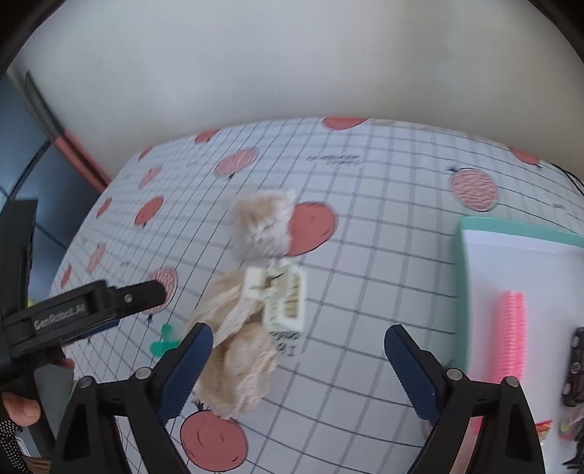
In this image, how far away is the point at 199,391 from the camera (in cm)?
14.1

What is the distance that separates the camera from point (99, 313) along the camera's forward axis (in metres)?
0.089

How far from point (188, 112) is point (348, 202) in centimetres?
52.6

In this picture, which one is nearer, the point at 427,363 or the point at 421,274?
the point at 427,363

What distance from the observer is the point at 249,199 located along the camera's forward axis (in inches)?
8.98

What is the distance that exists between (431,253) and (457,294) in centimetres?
4.3

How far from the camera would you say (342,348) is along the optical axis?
0.153m

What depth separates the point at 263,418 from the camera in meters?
0.135

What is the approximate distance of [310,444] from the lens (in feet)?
0.376

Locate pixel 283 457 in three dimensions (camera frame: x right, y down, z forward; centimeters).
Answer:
(-0.7, 16.0, 11.2)

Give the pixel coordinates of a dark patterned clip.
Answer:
(580,366)

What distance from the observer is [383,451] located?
97mm

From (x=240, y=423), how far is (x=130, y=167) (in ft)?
2.396

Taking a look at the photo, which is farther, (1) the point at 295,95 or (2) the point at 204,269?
(1) the point at 295,95

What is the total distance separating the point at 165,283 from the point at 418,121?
1.487ft

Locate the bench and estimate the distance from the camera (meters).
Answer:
(368, 296), 0.170 meters

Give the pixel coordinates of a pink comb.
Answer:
[513, 334]

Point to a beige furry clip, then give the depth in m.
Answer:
(262, 228), 0.200 m

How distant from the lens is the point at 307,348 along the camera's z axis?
0.160m

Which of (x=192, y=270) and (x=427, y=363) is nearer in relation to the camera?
(x=427, y=363)

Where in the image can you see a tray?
(519, 228)

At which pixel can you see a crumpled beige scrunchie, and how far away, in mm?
[240, 368], 123 mm

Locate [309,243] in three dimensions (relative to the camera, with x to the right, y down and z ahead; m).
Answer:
(0.016, 0.006, 0.215)
